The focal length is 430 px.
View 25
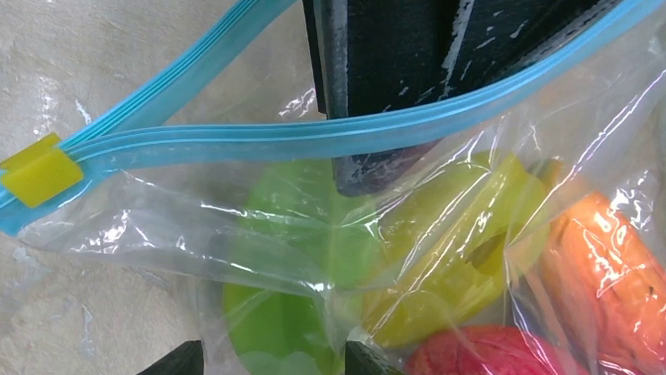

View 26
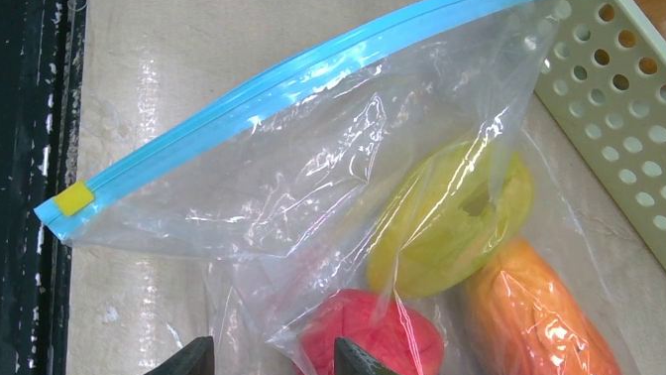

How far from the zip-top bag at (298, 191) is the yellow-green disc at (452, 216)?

approximately 8.8 cm

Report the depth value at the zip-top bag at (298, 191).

approximately 24.8 cm

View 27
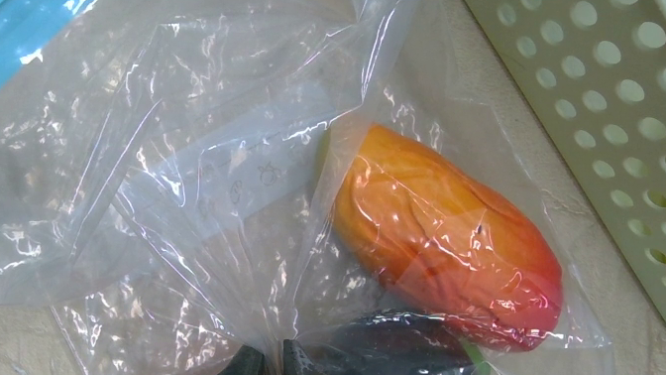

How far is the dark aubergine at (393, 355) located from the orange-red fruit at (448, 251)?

approximately 4.1 cm

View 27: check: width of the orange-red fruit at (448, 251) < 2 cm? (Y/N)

N

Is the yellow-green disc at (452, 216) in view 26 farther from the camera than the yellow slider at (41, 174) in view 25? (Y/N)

Y

